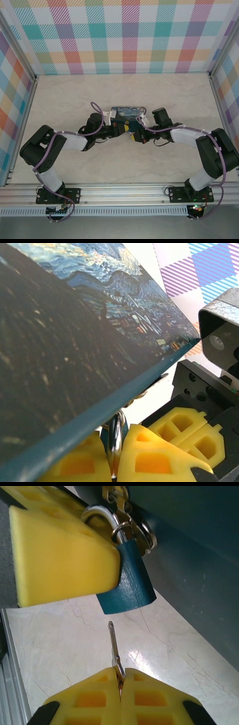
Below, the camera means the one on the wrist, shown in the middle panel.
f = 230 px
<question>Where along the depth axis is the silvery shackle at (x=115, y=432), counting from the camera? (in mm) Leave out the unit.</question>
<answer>79</answer>
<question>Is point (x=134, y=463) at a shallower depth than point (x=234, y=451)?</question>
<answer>Yes.</answer>
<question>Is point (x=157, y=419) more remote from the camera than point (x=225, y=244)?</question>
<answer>No.</answer>
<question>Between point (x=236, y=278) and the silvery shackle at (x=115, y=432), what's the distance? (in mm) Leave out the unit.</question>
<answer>621</answer>
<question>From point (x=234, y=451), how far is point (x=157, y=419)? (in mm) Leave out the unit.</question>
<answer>44</answer>
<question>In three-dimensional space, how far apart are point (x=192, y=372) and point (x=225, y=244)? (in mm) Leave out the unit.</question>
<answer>543</answer>
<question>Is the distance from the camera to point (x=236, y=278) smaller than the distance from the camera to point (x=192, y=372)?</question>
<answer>No.</answer>
